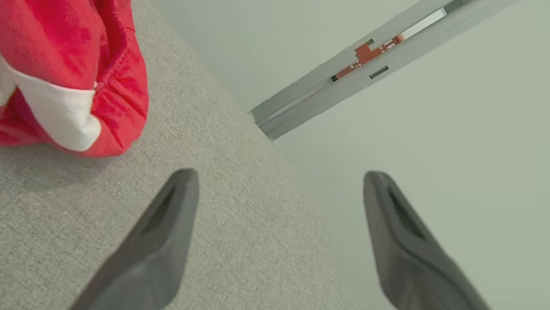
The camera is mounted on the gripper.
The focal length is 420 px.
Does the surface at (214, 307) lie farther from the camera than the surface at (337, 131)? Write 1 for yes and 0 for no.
0
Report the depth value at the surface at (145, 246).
8.0 centimetres
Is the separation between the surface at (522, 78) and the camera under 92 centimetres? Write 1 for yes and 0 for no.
1
